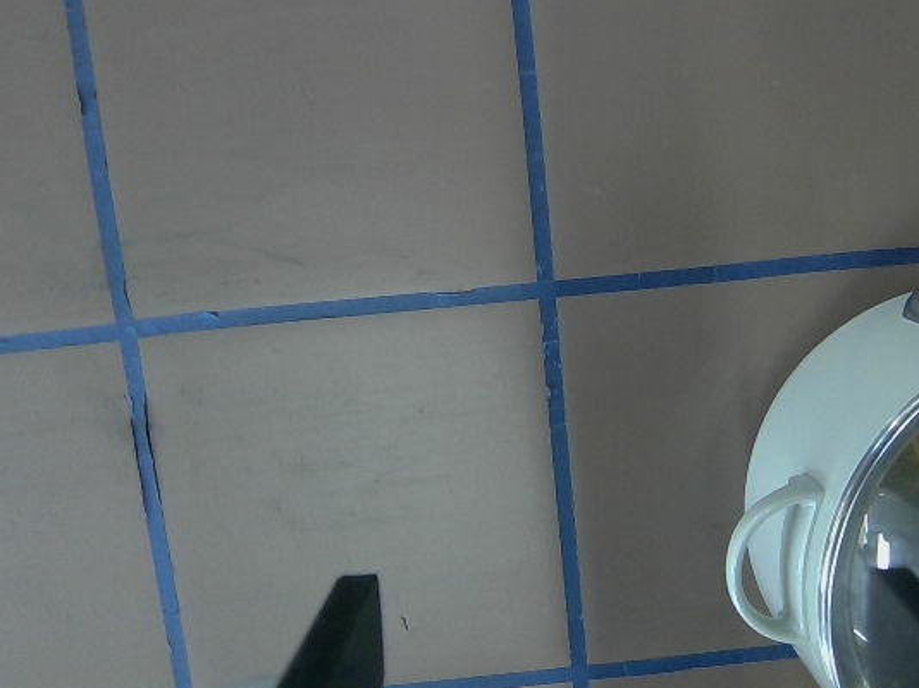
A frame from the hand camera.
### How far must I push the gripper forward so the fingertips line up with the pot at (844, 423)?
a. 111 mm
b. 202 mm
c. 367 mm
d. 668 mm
b. 202 mm

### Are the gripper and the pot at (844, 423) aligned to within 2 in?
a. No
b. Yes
a. No

